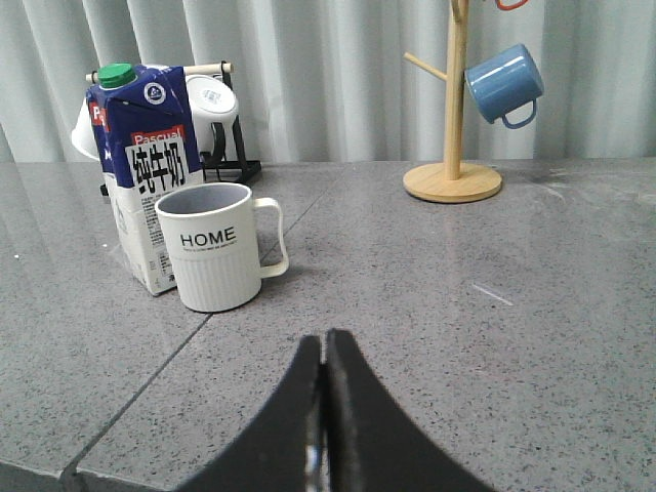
The surface at (x=228, y=306) — depth?
=> 0.451 m
Identify whichever of the surface at (x=339, y=79) and the surface at (x=17, y=338) lies farther from the camera.
=> The surface at (x=339, y=79)
Tell me how far into the scene the surface at (x=320, y=416) sits, measured from the camera.
=> 0.082 m
Which of these is closer to the viewer: the surface at (x=382, y=478) or the surface at (x=164, y=187)?
=> The surface at (x=382, y=478)
